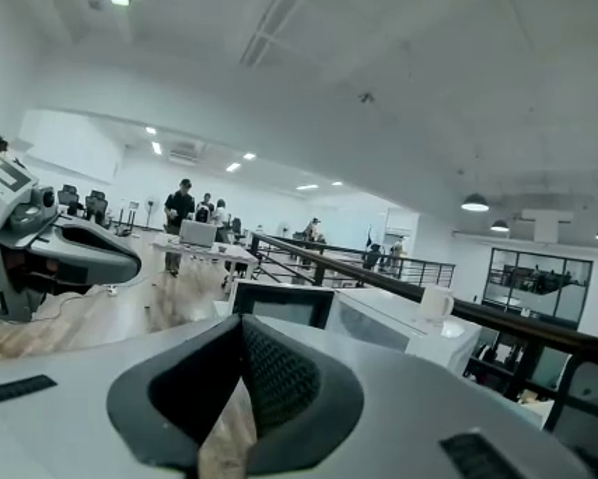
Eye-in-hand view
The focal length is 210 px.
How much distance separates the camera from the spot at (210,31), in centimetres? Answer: It's 174.3 centimetres away.
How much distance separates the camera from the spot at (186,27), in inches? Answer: That's 63.4 inches.
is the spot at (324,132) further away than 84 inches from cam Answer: yes
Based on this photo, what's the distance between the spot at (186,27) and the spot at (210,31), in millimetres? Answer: It comes to 323 millimetres.
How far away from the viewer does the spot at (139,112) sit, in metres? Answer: Close to 1.928 metres.
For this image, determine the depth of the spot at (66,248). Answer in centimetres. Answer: 12.0 centimetres from the camera.
